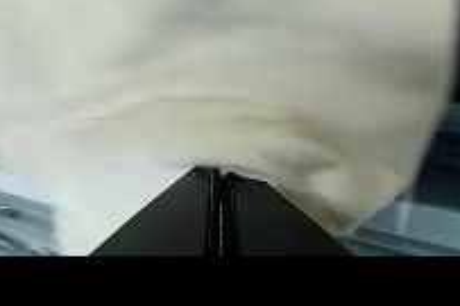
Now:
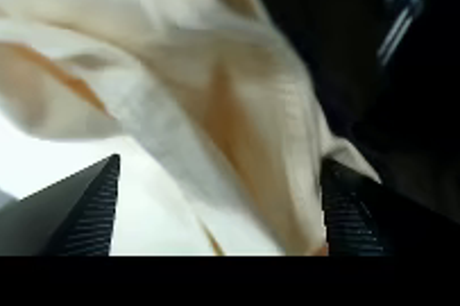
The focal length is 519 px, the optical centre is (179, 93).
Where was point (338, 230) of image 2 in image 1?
on the gripper
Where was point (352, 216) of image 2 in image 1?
on the gripper
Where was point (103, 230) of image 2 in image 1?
on the gripper
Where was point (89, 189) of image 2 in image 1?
on the gripper
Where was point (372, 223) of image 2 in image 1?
on the gripper
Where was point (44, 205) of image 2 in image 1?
on the gripper
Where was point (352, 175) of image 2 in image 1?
on the gripper
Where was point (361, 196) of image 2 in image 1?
on the gripper
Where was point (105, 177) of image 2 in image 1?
on the gripper
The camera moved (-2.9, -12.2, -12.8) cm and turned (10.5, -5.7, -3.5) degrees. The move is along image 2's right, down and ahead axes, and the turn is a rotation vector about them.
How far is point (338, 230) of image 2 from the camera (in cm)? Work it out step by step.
Same point in image 1: it moves with the camera, so can't triangulate
Depth by eye ≈ 14.8 cm
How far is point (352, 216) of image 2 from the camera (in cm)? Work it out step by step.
Same point in image 1: it moves with the camera, so can't triangulate
Depth by eye ≈ 13.8 cm
